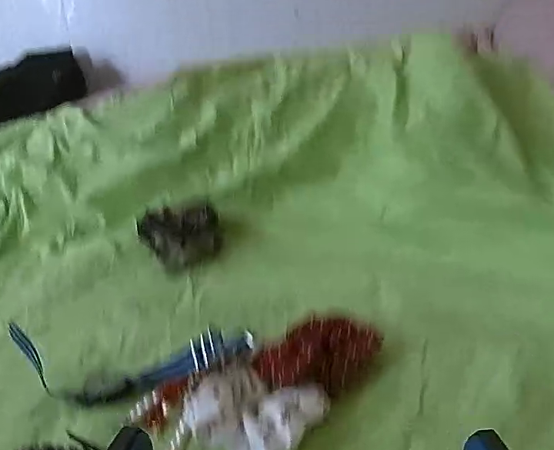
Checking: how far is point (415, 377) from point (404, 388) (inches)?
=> 0.5 in
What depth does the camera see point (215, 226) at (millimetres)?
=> 533 mm
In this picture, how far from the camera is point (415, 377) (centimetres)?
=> 31.1 cm
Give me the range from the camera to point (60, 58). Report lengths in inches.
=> 31.8 in
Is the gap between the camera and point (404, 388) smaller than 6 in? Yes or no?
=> no
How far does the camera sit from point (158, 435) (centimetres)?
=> 30.1 cm
